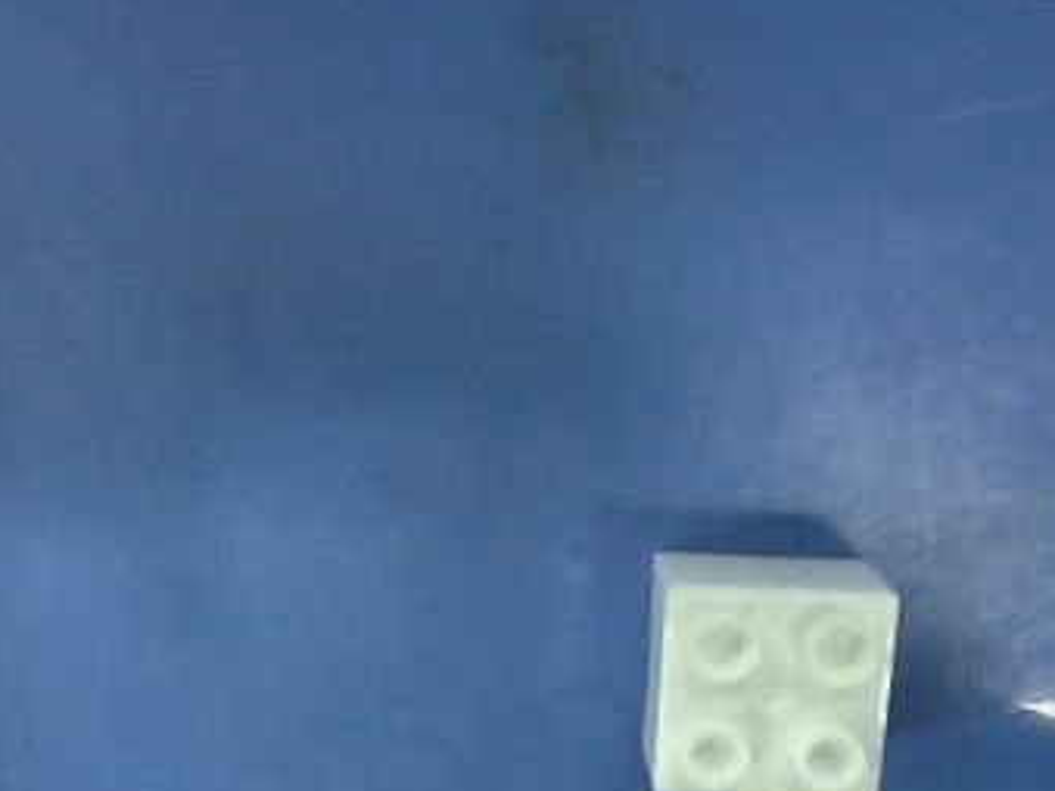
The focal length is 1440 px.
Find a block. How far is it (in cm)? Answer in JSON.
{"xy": [773, 649], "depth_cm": 20.7}
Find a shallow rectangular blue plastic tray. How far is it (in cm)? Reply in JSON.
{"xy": [178, 291], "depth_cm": 21.7}
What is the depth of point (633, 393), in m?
0.22
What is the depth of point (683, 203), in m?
0.21
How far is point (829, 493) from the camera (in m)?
0.22
